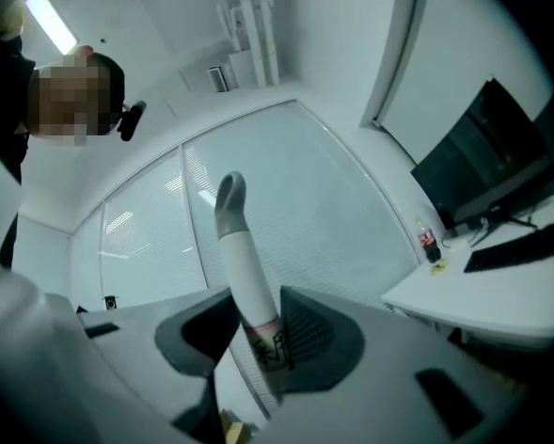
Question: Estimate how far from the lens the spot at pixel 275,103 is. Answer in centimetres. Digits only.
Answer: 107.0

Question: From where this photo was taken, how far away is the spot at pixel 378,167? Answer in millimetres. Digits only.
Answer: 808

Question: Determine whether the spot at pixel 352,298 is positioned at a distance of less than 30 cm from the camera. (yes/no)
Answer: No

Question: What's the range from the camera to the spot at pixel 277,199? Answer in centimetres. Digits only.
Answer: 80.7

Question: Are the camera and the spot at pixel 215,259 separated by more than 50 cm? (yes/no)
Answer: Yes

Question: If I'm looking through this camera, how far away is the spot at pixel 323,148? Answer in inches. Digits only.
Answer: 35.5

